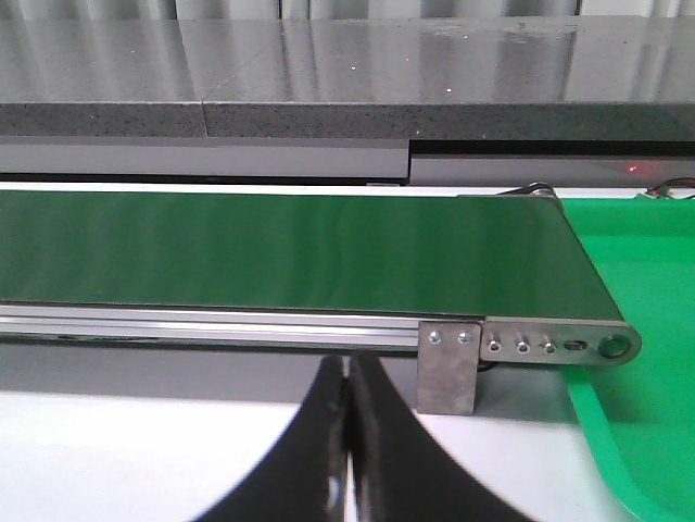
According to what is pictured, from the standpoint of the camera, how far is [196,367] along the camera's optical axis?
1.190 feet

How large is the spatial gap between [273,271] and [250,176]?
1.027ft

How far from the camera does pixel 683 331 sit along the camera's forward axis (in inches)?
14.88

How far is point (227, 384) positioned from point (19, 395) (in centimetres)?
13.2

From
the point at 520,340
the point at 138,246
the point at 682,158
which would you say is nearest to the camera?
the point at 520,340

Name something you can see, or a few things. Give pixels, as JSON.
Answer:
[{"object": "green tray", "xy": [640, 327]}]

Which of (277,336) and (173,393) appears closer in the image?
(277,336)

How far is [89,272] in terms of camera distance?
336 mm

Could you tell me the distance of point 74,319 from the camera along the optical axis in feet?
1.02

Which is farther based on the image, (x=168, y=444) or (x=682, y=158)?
(x=682, y=158)

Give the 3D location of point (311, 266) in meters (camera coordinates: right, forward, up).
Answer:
(-0.021, 0.337, -0.012)

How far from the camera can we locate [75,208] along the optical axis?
16.28 inches

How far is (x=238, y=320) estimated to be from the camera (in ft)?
0.99

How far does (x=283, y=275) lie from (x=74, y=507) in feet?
0.53

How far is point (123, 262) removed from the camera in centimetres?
34.5

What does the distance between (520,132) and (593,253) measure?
0.15 meters

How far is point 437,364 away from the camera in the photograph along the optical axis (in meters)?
0.30

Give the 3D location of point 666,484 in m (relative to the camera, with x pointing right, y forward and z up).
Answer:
(0.165, 0.276, -0.121)
